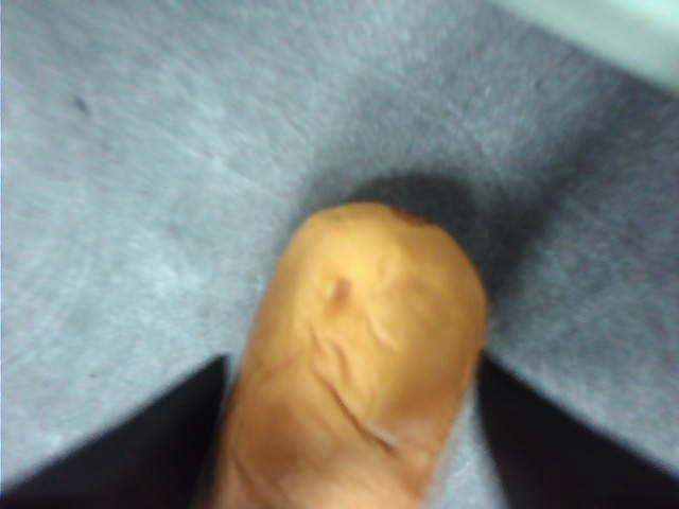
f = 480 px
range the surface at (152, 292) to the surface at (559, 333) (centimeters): 11
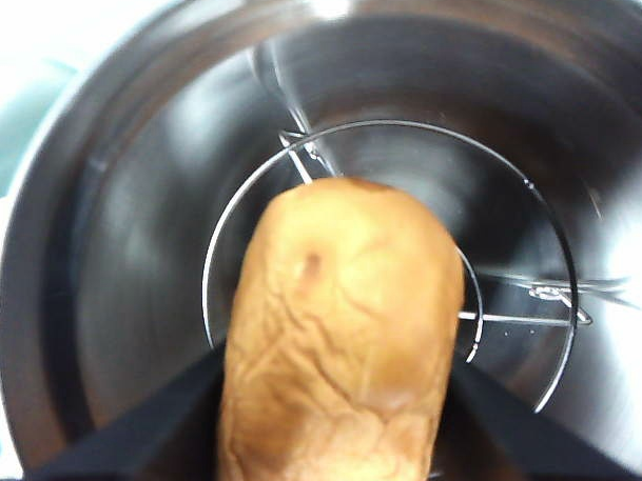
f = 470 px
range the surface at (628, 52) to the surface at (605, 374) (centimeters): 11
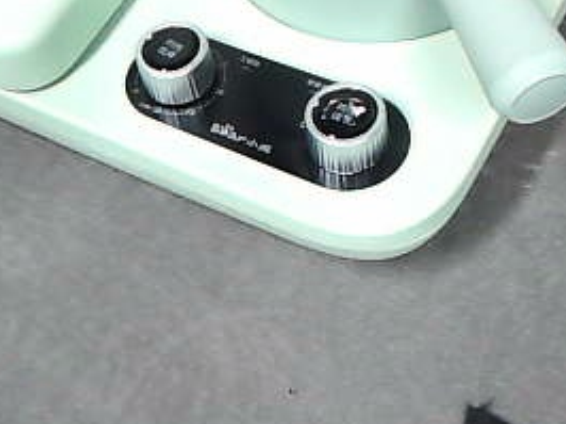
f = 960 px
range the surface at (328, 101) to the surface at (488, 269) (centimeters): 10
